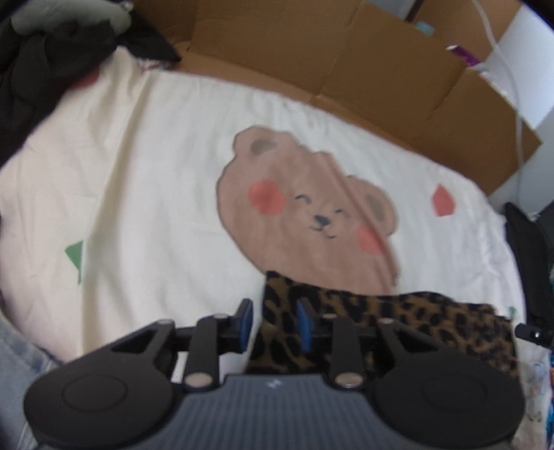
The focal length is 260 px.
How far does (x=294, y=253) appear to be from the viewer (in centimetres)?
21.5

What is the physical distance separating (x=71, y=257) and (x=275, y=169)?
0.670ft

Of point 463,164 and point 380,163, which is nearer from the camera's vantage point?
point 380,163

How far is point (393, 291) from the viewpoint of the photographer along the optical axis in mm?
225

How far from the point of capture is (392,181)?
30.9 cm

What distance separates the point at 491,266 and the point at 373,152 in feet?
0.880

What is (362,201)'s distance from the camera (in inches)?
10.21

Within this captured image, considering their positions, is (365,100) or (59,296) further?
(365,100)

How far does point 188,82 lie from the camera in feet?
0.948

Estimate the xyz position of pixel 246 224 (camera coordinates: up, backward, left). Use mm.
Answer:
(16, -213, 23)

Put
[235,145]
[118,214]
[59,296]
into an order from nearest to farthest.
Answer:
1. [59,296]
2. [118,214]
3. [235,145]

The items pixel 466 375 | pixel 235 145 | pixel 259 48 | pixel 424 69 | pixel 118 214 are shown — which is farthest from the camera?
pixel 259 48

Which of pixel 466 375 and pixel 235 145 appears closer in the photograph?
pixel 466 375

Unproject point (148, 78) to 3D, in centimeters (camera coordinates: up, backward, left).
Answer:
(22.3, -26.1, 17.1)

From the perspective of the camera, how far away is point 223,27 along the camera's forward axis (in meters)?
0.347

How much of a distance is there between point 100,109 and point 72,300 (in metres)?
0.227

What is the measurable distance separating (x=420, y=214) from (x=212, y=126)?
277 mm

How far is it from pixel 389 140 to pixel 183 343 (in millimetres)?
454

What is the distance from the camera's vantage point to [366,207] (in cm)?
25.7

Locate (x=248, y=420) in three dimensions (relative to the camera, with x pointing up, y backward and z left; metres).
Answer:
(-0.038, -0.046, 0.006)

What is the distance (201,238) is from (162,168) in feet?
0.269

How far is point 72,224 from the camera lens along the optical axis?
0.530 ft

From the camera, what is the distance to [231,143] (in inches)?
9.90
